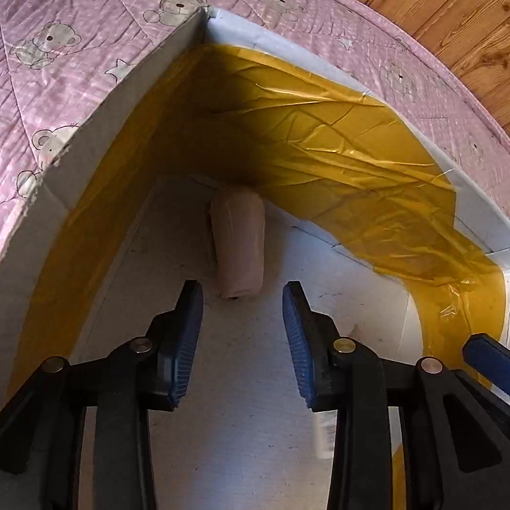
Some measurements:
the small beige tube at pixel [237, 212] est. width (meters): 0.026
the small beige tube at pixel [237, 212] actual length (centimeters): 5.9
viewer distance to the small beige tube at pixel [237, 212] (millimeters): 146
